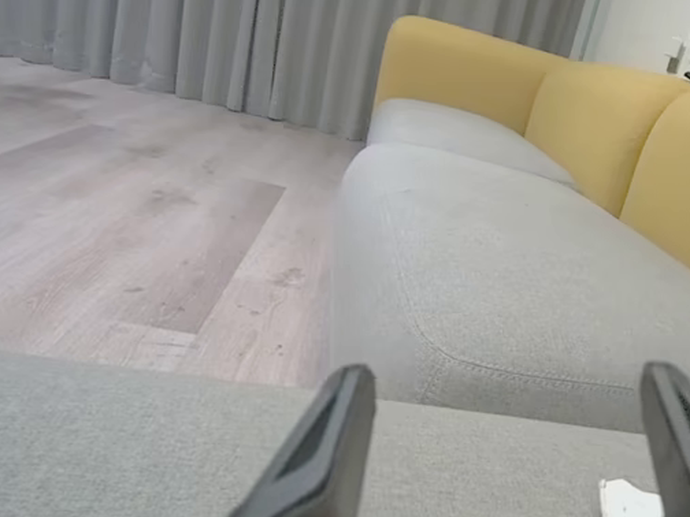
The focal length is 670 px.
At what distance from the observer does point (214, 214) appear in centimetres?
197.1

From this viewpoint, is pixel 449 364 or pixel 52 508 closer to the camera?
pixel 52 508

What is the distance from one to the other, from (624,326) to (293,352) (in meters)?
0.727

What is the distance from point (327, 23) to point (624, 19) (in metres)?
1.473

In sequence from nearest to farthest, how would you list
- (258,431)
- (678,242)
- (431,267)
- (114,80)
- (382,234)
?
(258,431) < (431,267) < (382,234) < (678,242) < (114,80)

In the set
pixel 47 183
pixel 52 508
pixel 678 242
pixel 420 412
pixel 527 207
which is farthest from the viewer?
pixel 47 183

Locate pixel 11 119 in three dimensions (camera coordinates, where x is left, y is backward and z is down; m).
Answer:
(1.042, -2.470, -0.435)

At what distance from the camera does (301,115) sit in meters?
3.695

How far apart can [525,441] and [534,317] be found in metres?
0.285

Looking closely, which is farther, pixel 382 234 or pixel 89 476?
pixel 382 234

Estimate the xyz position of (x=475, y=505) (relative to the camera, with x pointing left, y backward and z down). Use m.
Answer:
(-0.061, -0.308, 0.119)

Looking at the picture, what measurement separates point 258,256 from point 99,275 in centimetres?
37.6

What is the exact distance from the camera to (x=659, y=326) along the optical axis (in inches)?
26.79

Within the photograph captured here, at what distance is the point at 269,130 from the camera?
10.960 ft

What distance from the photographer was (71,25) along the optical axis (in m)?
3.609

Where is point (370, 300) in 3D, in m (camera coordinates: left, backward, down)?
(-0.030, -0.789, 0.049)

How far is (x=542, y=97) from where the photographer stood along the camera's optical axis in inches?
102.46

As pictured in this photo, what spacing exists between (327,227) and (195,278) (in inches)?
24.77

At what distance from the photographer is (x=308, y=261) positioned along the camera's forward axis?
5.682 ft

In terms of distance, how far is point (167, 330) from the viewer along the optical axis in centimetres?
126.4

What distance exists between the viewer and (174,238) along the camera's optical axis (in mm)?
1714

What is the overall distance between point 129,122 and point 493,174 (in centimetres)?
190.1

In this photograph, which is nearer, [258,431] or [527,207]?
[258,431]
